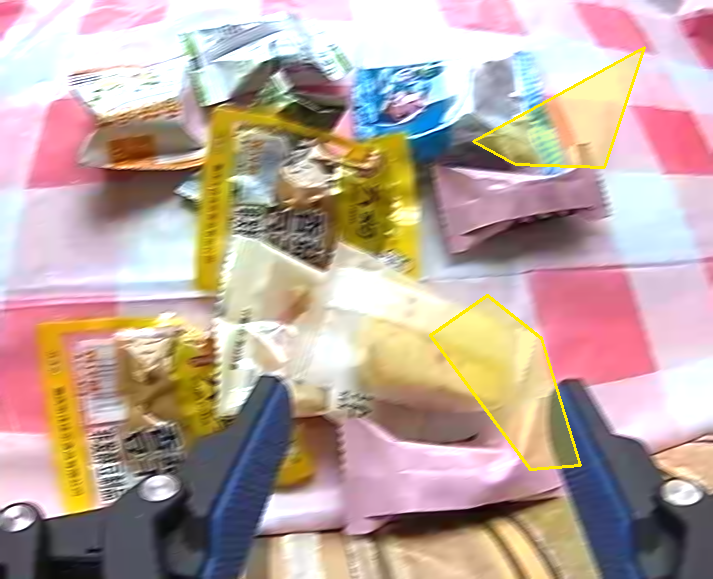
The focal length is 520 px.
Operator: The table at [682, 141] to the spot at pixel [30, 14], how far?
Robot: Estimated: 427 millimetres.
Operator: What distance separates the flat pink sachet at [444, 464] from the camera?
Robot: About 158 millimetres.
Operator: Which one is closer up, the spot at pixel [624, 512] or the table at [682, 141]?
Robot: It's the spot at pixel [624, 512].
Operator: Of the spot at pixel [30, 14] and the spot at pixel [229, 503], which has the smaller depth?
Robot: The closer one is the spot at pixel [229, 503].
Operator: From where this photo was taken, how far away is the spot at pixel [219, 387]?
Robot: Depth: 157 millimetres.
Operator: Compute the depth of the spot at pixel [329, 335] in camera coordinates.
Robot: 166 millimetres.
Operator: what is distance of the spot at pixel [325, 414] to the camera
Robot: The camera is 165 millimetres from the spot at pixel [325, 414].
